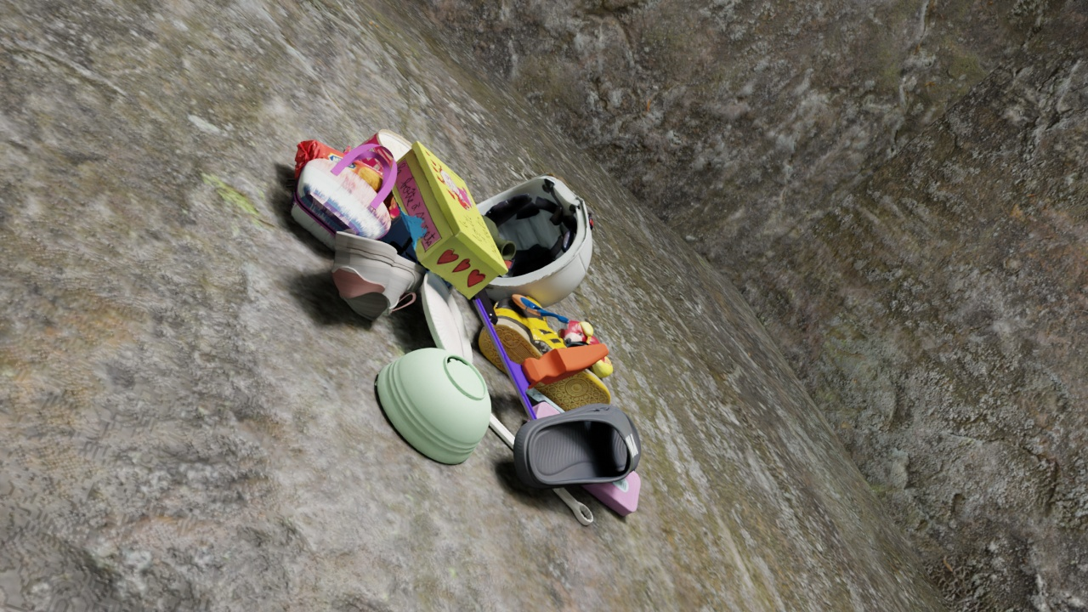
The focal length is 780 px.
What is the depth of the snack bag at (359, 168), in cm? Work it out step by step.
Edges: (294, 166), (398, 208)
Real size across the line of sight ≈ 16.6 cm
Apparent size = sqrt((398 - 294)^2 + (208 - 166)^2) = 112 px
Distance = focal length * real size / apparent size = 780 * 16.6 / 112 = 115.6 cm
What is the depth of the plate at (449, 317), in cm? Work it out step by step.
Edges: (428, 272), (456, 355)
Real size across the line of sight ≈ 12.1 cm
Apparent size = sqrt((456 - 428)^2 + (355 - 272)^2) = 88 px
Distance = focal length * real size / apparent size = 780 * 12.1 / 88 = 107.2 cm
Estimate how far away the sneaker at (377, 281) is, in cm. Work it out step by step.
Edges: (331, 272), (424, 272)
Real size across the line of sight ≈ 12.0 cm
Apparent size = 424 - 331 = 93 px
Distance = focal length * real size / apparent size = 780 * 12.0 / 93 = 100.6 cm
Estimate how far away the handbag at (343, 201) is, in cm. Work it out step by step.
Edges: (293, 194), (389, 194)
Real size across the line of sight ≈ 13.3 cm
Apparent size = 389 - 293 = 96 px
Distance = focal length * real size / apparent size = 780 * 13.3 / 96 = 108.1 cm
